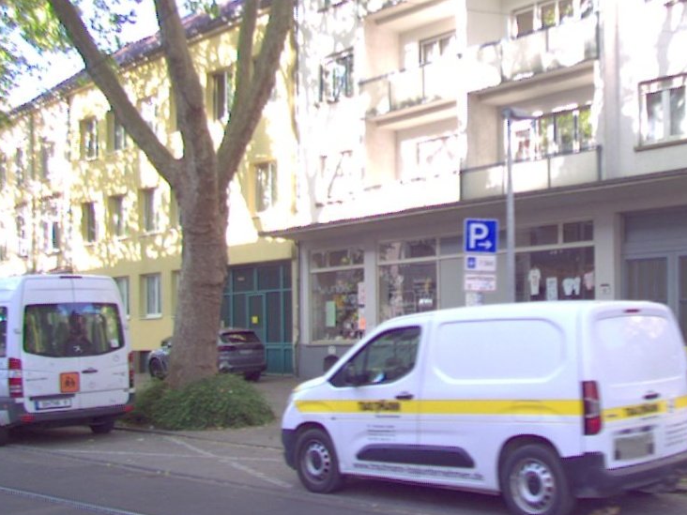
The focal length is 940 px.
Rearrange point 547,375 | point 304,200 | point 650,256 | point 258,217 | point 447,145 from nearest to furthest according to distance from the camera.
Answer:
point 547,375
point 650,256
point 447,145
point 304,200
point 258,217

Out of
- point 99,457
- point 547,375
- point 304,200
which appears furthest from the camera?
point 304,200

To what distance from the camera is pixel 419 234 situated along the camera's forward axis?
2699 cm

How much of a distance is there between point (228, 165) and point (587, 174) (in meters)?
9.48

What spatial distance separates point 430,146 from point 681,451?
21.5 meters

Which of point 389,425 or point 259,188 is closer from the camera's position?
point 389,425

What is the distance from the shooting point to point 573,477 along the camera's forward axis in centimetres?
698

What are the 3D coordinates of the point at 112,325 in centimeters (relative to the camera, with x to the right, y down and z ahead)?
(-364, 107, 1544)

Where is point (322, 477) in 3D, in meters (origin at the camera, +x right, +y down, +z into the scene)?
(-0.20, 2.13, 9.26)

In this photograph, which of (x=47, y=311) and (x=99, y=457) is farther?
(x=47, y=311)

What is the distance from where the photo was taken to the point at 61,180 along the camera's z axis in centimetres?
4578

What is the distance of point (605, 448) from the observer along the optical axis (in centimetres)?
692

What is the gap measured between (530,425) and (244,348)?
76.2 feet

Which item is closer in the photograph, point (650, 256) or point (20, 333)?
point (20, 333)

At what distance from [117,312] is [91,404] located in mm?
1465

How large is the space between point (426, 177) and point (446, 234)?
300 centimetres

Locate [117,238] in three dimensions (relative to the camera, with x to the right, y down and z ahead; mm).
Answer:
(-9571, -733, 42073)

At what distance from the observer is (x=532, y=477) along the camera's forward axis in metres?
7.26

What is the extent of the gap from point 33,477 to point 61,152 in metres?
36.6

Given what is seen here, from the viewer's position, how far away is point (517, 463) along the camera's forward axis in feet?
24.2

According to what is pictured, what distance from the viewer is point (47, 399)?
14.6 meters

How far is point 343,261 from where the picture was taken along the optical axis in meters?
32.5

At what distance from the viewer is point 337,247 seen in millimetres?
30133
